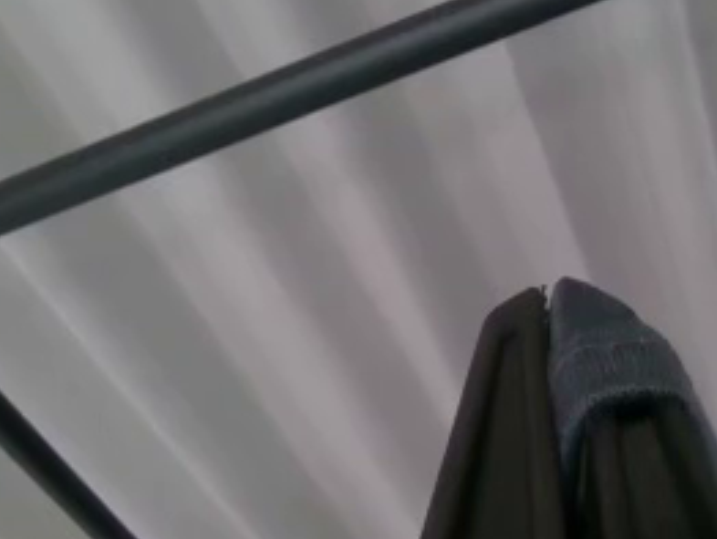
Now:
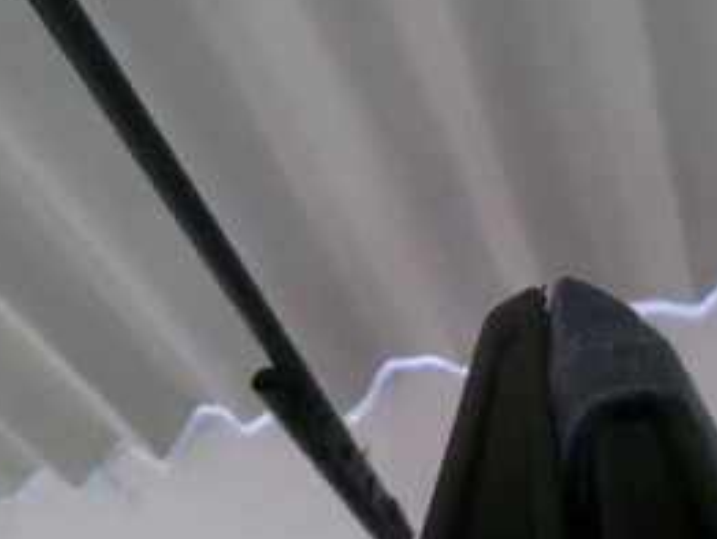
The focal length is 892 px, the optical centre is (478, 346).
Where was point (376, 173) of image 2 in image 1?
[340, 393]
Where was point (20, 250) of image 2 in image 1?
[2, 486]
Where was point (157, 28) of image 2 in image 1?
[121, 283]
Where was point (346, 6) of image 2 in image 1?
[296, 250]
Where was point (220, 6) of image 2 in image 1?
[179, 259]
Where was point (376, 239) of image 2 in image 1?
[346, 452]
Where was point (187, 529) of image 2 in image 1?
out of view
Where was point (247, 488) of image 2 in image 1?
out of view
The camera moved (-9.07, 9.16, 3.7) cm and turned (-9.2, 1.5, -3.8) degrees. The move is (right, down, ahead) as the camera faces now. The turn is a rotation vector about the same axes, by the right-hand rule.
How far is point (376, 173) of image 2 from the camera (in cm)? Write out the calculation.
Same point in image 1: (340, 393)
Lens distortion: small
Without the rotation = (340, 393) rotated by (9.2, -1.5, 3.8) degrees = (317, 239)
Parallax in y = 239 - 173 = 66 px
Pixels from centre = 239 - 346 = -107 px
Depth = (focal length * move down - pixels from centre * move ahead) / parallax = (892 * 9.16 - (-107) * 3.7) / 66 = (8170.72 - (-395.9)) / 66 = 8566.62 / 66 = 129.8 cm
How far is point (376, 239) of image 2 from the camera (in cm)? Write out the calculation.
Same point in image 1: (346, 452)
Lens distortion: small
Without the rotation = (346, 452) rotated by (9.2, -1.5, 3.8) degrees = (321, 299)
Parallax in y = 299 - 239 = 60 px
Pixels from centre = 299 - 346 = -47 px
Depth = (focal length * move down - pixels from centre * move ahead) / parallax = (892 * 9.16 - (-47) * 3.7) / 60 = (8170.72 - (-173.9)) / 60 = 8344.62 / 60 = 139.1 cm
